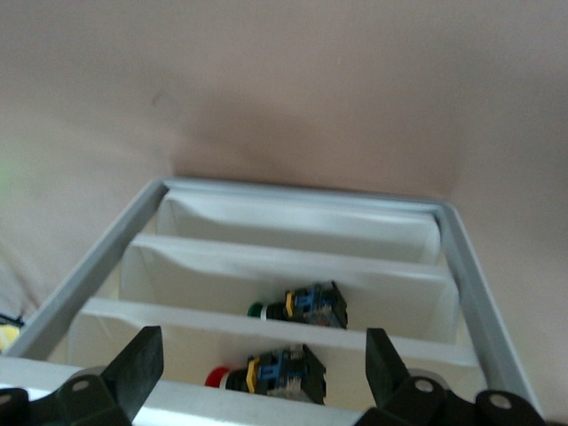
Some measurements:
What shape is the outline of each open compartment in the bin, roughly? a long rectangle
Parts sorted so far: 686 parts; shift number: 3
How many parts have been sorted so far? 686 parts
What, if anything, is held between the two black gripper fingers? nothing
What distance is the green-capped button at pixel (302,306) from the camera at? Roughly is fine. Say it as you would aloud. Twenty-seven centimetres
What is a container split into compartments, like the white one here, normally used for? It is used for storing and sorting small items separately.
